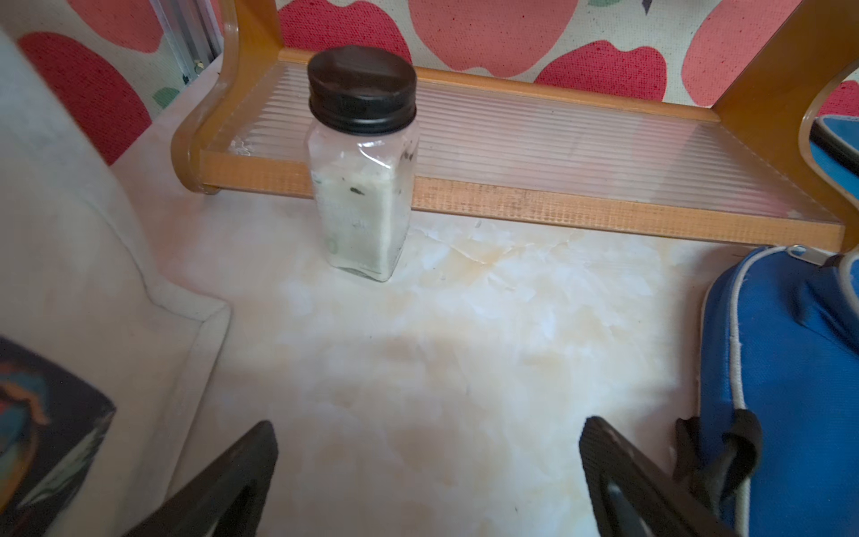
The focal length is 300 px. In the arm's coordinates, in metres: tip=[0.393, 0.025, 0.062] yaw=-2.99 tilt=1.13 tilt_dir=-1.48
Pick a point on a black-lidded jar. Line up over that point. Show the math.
Black-lidded jar: at (362, 135)
Going straight down, the gripper lands at: (411, 456)
Error right in the picture ≈ -0.028 m
Error up in the picture ≈ 0.086 m
Picture right, in the arm's axes = (cos(yaw), sin(yaw)) = (cos(-2.99), sin(-2.99)) = (-0.989, -0.151)
Picture up, in the arm's axes = (-sin(yaw), cos(yaw)) = (0.151, -0.989)
Move = error right · picture right + error up · picture up = -0.028 · (-0.989, -0.151) + 0.086 · (0.151, -0.989) = (0.041, -0.081) m
Target = tip + move = (0.393, 0.025) + (0.041, -0.081) = (0.434, -0.056) m
Length of the move = √(0.041² + (-0.081)²) = 0.091 m
Lined up before the move (within 0.02 m)? 0.091 ≥ 0.02, so no
